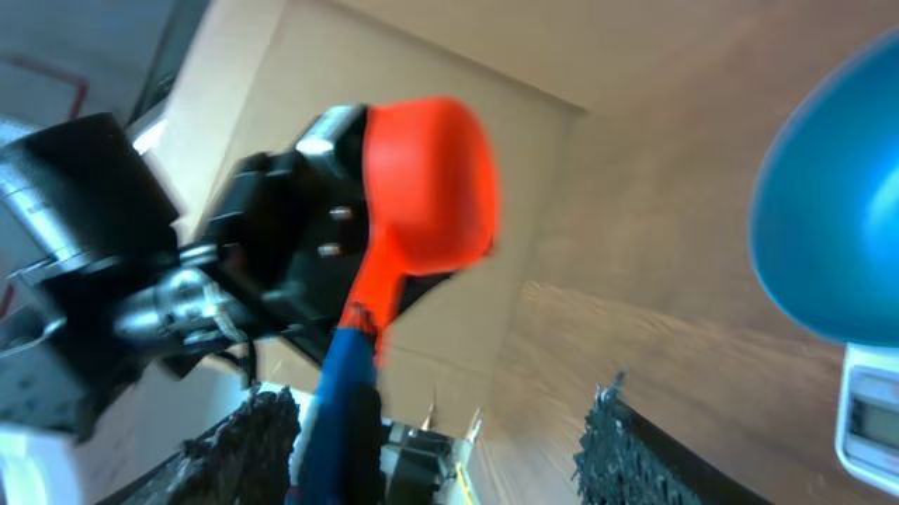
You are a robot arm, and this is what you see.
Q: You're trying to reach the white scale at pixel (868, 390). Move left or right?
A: right
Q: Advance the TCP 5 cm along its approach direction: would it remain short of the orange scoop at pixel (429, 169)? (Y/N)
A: Y.
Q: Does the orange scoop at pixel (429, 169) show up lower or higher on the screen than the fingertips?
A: Higher.
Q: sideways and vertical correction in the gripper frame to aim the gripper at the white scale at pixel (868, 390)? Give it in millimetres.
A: 249 mm right, 115 mm down.
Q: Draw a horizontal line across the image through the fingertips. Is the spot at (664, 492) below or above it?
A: Below.
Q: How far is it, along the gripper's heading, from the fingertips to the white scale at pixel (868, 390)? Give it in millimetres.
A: 139 mm.
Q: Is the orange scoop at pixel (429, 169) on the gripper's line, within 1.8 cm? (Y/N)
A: N.
